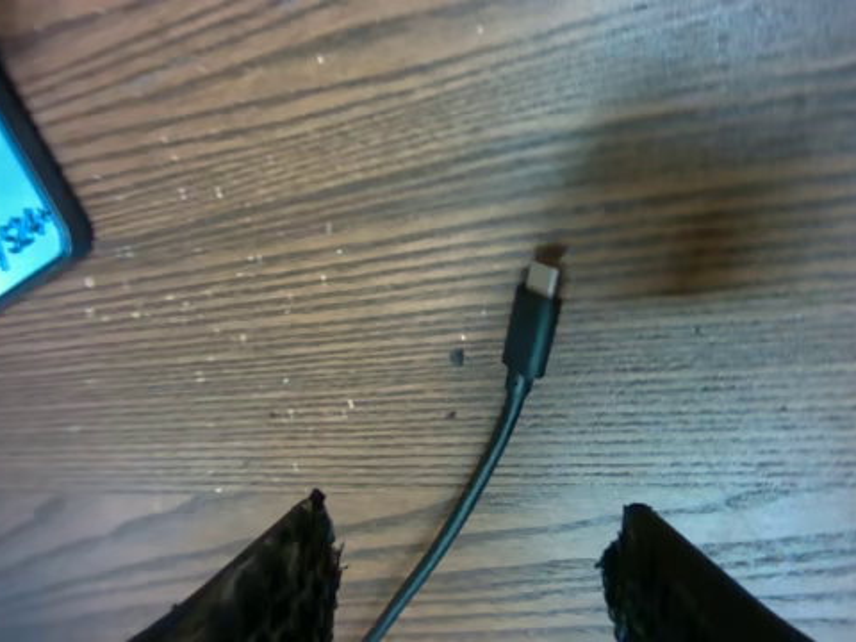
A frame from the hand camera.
How far do I need to slide sideways to line up with the phone at (4, 225)? [millimeters] Tell me briefly. 149 mm to the left.
Along the gripper's pointing direction, how far is the fingertip plane from the phone at (4, 225)? [millimeters] Tell me briefly. Approx. 100 mm.
Please tell me how far I should go up or down in the tool frame to center on the phone at (4, 225). [millimeters] Answer in a sentence. It's 24 mm up.
